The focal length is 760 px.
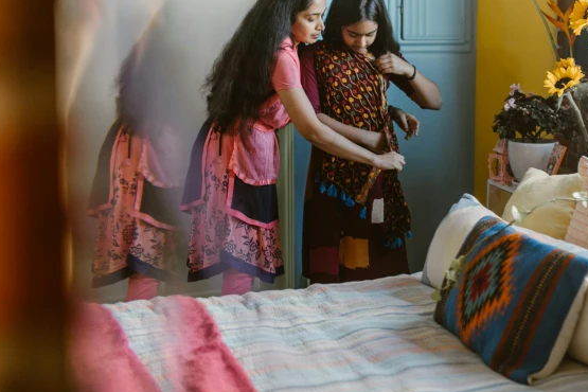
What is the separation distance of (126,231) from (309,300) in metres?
0.95

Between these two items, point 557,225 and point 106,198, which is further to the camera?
point 557,225

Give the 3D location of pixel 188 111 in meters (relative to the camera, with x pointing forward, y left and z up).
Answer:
(0.64, 0.09, 0.07)

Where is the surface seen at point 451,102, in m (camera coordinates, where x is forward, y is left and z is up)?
(2.56, -0.54, 0.32)

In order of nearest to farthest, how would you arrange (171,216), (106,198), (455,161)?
1. (106,198)
2. (171,216)
3. (455,161)

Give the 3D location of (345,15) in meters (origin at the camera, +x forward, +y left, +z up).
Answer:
(2.21, -0.15, 0.53)

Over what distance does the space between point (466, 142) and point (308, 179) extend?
0.65 m

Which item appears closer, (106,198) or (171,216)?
(106,198)

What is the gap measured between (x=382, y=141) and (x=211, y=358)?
1.24 m

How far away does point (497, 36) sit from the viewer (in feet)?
8.25

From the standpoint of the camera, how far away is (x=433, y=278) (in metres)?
1.62

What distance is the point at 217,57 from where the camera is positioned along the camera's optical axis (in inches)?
35.7

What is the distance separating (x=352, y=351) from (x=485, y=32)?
1.57 m

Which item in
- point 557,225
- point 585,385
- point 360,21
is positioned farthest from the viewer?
point 360,21

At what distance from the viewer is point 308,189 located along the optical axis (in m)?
2.28

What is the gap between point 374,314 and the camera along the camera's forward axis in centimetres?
147

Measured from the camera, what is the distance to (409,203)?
256 cm

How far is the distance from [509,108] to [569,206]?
2.13 ft

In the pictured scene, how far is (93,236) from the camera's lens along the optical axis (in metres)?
0.33

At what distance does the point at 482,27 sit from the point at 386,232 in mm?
810

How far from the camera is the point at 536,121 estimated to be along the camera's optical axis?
212cm

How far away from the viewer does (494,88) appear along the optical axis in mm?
2547

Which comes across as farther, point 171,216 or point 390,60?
point 390,60
